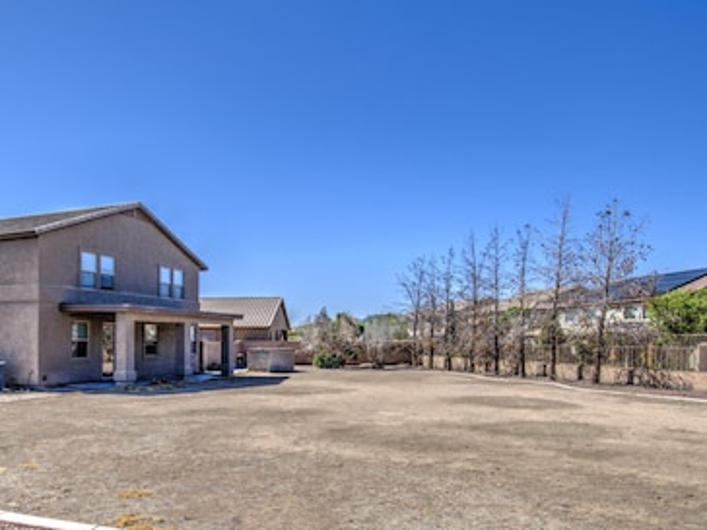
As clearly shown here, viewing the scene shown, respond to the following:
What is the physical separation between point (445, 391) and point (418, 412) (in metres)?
6.80

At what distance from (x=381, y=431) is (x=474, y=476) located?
3.51 meters

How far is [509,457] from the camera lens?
8.51 m

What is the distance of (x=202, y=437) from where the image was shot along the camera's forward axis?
9.39m

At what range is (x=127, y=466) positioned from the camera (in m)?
7.13

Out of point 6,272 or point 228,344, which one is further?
point 228,344

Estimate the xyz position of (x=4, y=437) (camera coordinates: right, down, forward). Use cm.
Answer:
(-557, 276, 890)

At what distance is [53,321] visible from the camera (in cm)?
1866

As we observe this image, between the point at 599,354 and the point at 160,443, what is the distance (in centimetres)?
2036

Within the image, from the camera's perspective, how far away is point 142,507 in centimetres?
537

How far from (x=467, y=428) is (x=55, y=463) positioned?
7250 mm

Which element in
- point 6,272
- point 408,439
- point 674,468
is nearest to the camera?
point 674,468

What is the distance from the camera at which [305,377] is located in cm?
2634

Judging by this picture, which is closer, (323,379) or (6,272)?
(6,272)

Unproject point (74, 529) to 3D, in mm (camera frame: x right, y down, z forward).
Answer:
(-2300, 2186, 4593)

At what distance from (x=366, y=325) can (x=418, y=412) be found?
26815mm

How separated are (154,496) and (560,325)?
24241 millimetres

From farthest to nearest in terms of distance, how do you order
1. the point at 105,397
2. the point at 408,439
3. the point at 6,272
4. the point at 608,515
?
the point at 6,272
the point at 105,397
the point at 408,439
the point at 608,515

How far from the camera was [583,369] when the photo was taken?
84.2 feet

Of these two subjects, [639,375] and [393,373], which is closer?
[639,375]

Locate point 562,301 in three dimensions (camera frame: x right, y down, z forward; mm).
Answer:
(9225, 1780, 27876)

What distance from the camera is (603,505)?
19.9 ft

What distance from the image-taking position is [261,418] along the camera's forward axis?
39.3ft
